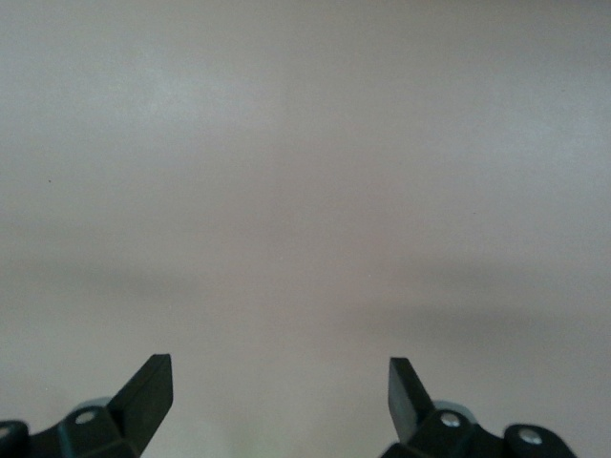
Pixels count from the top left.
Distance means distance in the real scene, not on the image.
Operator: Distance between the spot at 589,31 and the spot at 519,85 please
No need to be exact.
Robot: about 10 cm
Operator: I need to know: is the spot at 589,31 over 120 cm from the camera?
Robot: no
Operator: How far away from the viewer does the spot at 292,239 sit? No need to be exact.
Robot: about 55 cm
